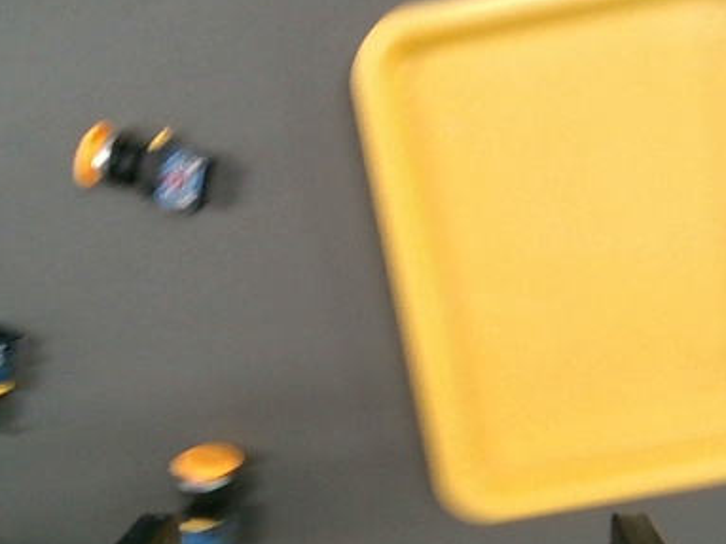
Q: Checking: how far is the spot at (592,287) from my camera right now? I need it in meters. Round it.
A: 0.48 m.
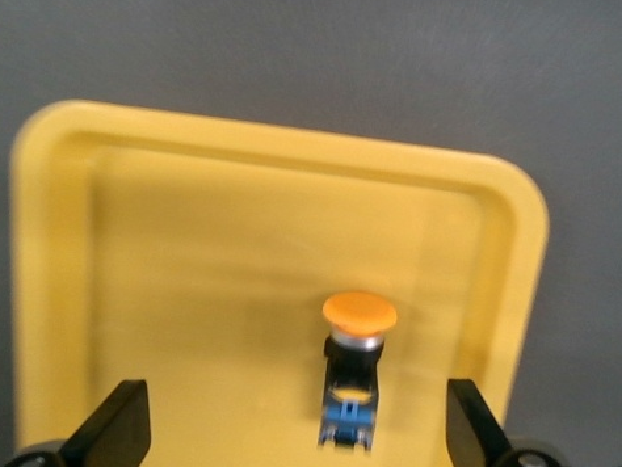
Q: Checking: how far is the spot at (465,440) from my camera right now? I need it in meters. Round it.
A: 0.13 m.
